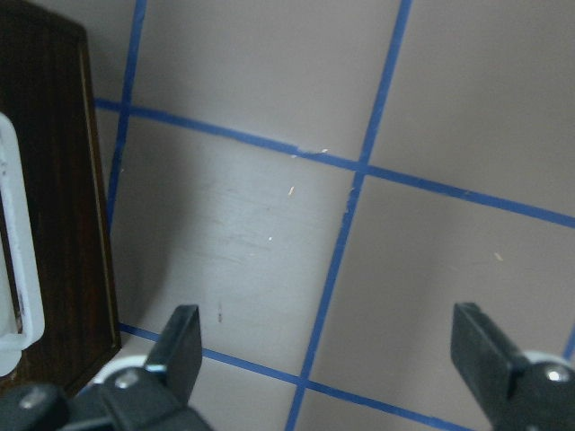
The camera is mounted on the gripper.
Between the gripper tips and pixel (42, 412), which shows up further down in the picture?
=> pixel (42, 412)
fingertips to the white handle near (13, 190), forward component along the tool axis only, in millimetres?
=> roughly 111 millimetres
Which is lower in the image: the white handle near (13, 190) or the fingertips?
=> the fingertips
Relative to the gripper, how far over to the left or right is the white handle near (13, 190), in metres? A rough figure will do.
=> left 0.19 metres
